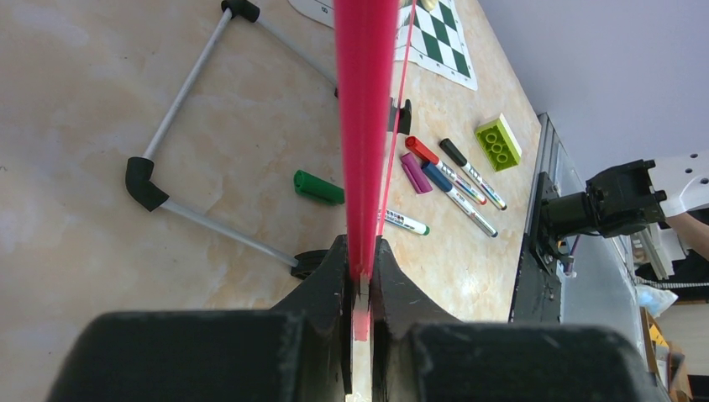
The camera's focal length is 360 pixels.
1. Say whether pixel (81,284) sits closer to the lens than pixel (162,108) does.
yes
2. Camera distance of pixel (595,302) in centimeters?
about 66.1 centimeters
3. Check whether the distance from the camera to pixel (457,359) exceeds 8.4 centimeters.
no
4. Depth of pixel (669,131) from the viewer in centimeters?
about 69.3 centimeters
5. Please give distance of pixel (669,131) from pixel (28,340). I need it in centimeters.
about 94.4 centimeters
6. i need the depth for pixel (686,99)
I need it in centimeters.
about 65.0 centimeters
